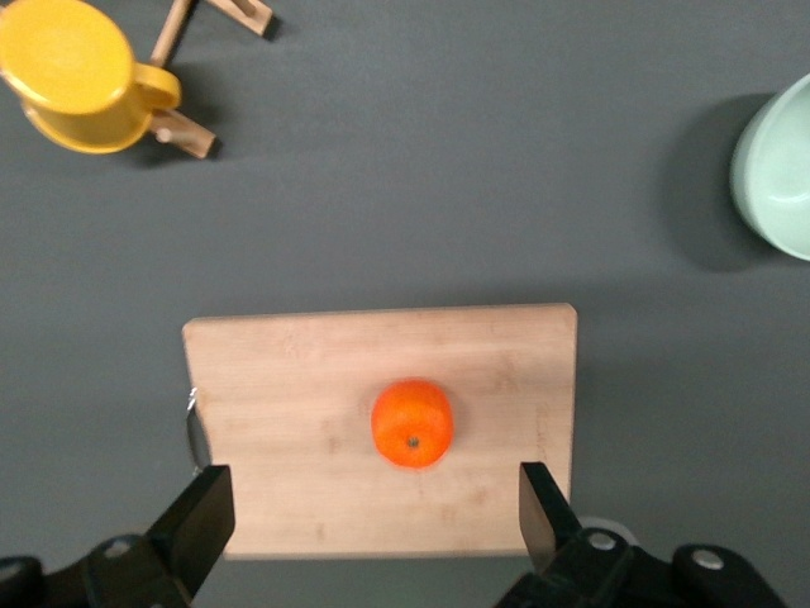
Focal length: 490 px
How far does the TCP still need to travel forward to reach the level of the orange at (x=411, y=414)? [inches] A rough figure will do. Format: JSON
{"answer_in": 8}
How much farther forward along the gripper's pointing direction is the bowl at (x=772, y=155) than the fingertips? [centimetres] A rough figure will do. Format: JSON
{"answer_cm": 22}
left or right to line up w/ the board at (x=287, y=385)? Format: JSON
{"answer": "left"}
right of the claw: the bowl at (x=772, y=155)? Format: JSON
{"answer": true}
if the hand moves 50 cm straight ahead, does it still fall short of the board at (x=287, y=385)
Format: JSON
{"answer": false}
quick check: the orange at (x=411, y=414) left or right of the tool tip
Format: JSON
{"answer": "right"}
